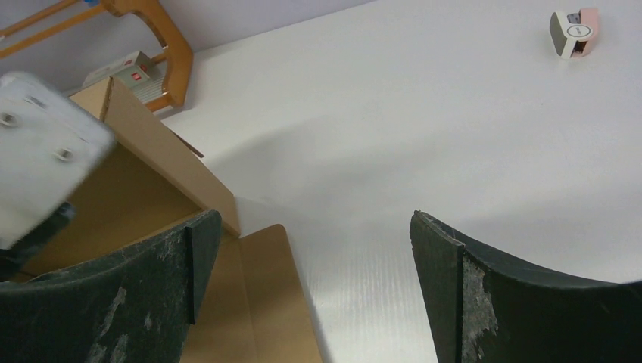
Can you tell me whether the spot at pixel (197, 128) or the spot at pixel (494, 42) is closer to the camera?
the spot at pixel (494, 42)
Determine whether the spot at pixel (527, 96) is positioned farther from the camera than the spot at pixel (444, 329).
yes
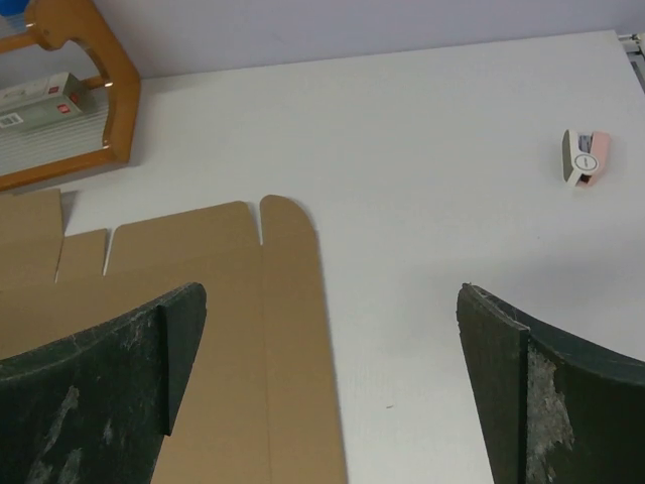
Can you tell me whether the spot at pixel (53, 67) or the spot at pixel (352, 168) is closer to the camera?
the spot at pixel (352, 168)
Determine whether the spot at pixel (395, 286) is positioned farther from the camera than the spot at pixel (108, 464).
yes
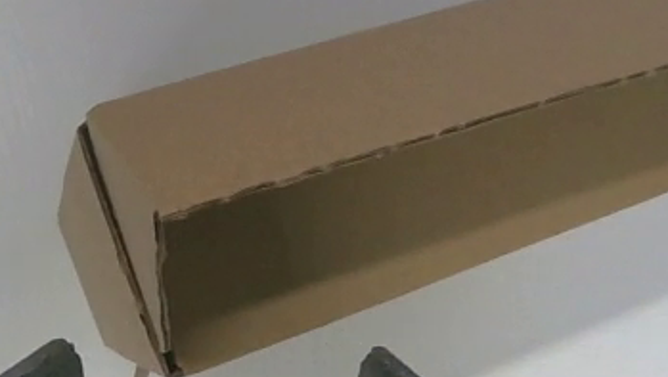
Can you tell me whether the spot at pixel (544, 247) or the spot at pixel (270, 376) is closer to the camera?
the spot at pixel (270, 376)
